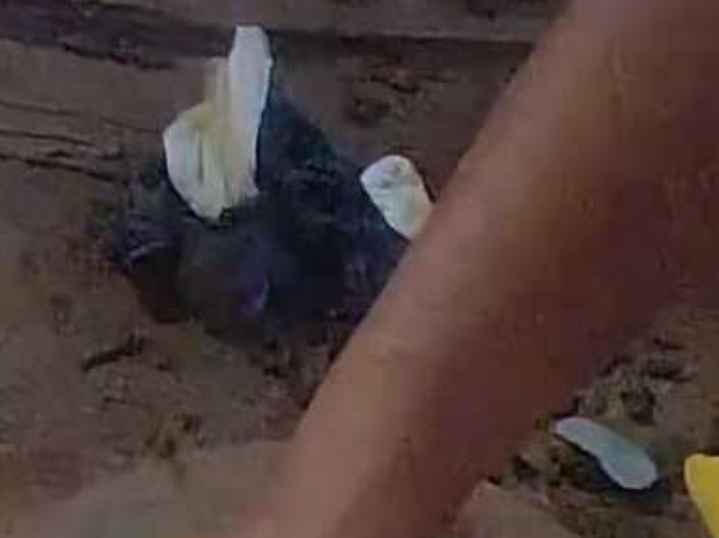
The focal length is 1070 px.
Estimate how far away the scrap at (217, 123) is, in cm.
73.7
